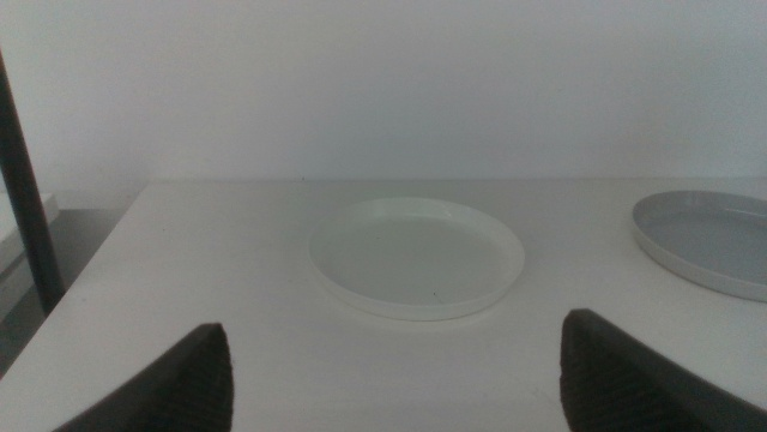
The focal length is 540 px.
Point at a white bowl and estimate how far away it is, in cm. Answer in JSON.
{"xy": [417, 255], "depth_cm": 48.6}
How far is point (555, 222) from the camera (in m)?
0.56
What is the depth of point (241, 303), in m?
0.42
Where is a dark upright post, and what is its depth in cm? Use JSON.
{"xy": [25, 191], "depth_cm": 39.4}
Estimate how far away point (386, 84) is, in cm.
61.0
